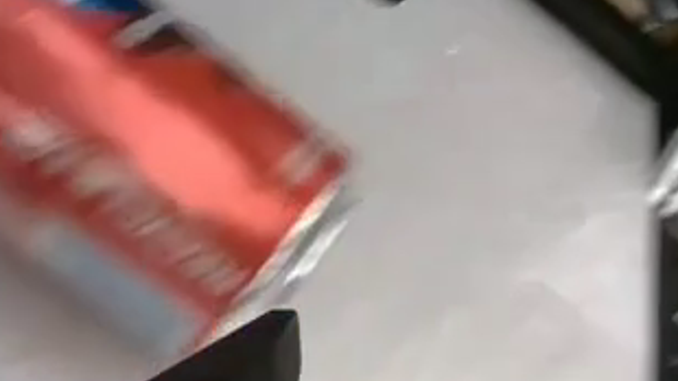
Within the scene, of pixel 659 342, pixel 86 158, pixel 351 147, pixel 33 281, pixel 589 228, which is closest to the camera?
pixel 86 158

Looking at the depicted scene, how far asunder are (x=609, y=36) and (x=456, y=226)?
10.01 inches

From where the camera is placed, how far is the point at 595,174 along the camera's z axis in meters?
0.372

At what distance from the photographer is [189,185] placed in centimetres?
14.3

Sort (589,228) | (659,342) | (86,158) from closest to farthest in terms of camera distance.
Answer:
(86,158) < (659,342) < (589,228)

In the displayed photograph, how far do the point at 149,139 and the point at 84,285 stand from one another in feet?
0.120

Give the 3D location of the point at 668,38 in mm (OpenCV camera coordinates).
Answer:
(239, -111, 492)

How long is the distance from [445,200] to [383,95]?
0.056 metres

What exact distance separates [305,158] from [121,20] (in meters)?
0.046

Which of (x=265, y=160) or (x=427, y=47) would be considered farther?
(x=427, y=47)

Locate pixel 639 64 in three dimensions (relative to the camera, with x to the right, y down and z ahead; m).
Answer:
(0.205, -0.086, 0.464)

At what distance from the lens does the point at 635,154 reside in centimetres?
41.0

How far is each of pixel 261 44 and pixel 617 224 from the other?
200 mm

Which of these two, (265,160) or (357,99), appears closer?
(265,160)

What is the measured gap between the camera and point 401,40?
350mm

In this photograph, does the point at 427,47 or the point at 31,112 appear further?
the point at 427,47

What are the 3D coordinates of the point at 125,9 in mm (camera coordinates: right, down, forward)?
(-44, -38, 155)

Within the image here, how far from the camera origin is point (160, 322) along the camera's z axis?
0.154 meters

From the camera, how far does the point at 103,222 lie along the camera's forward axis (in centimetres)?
14.7

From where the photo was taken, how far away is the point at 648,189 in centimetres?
39.4

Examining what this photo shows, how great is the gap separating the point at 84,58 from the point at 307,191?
0.050 metres

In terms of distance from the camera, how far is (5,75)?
14.5 cm

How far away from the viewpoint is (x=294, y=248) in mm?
150
